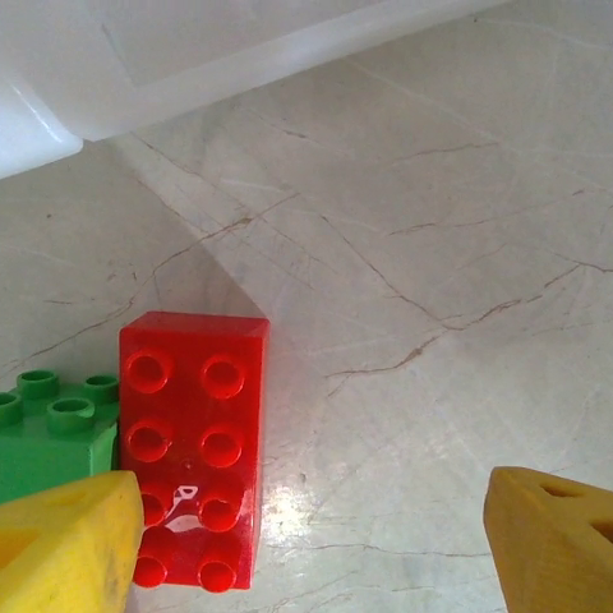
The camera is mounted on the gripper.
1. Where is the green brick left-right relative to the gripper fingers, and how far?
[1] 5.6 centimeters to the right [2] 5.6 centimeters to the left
[2] 5.6 centimeters to the left
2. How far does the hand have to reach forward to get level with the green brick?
1.3 centimeters.
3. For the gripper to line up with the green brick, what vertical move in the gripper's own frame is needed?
0.3 centimeters up.
